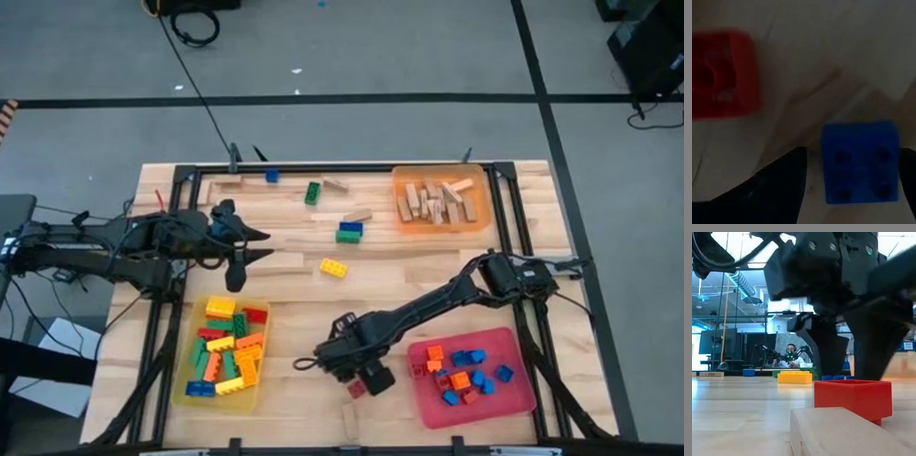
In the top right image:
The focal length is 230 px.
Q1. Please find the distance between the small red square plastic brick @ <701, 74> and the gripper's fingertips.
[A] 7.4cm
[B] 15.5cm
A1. A

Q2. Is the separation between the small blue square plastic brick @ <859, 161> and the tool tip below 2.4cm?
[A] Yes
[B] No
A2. A

